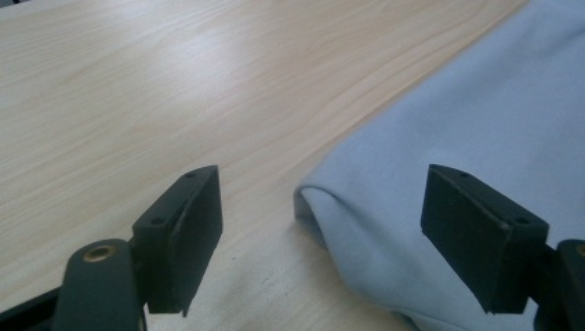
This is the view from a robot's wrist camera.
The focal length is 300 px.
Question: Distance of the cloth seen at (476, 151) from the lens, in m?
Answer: about 0.183 m

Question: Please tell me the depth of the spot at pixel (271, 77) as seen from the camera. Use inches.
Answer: about 8.4 in

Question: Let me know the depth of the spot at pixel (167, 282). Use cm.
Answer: about 6.8 cm

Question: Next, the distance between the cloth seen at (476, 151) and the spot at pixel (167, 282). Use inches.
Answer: about 7.3 in

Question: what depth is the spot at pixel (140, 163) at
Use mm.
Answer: about 168 mm

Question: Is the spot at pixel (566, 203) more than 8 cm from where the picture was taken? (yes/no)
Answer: yes

